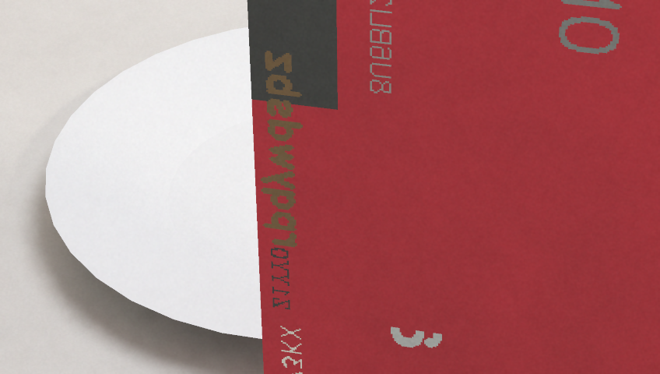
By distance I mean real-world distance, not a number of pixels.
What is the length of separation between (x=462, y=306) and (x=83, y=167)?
0.924 feet

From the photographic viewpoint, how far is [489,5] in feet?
1.132

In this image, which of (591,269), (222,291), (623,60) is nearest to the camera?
(623,60)

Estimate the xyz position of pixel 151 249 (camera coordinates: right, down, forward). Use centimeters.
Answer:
(-5.9, 2.1, 61.3)

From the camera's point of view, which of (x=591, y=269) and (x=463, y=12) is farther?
(x=591, y=269)

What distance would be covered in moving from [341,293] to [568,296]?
48 millimetres

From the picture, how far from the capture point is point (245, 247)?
0.624m

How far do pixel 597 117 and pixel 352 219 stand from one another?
5.8 centimetres

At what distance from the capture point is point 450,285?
38.6cm

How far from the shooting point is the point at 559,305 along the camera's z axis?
0.382m

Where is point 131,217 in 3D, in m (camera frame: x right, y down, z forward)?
(-0.067, 0.010, 0.628)

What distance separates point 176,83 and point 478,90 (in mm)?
344

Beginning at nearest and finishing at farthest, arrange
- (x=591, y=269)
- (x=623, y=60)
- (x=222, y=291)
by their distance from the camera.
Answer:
1. (x=623, y=60)
2. (x=591, y=269)
3. (x=222, y=291)

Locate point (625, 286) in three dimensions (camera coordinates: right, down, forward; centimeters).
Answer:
(6.0, 2.0, 37.5)

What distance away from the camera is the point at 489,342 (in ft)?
1.287

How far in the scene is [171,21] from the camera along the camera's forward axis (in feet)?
2.466

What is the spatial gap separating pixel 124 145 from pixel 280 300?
0.889 ft

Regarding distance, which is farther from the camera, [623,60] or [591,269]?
[591,269]

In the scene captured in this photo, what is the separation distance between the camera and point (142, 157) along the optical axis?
0.658 meters

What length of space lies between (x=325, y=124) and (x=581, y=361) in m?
0.075

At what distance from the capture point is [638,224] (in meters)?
0.366

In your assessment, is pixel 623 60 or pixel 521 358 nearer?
pixel 623 60

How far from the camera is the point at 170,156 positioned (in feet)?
2.179
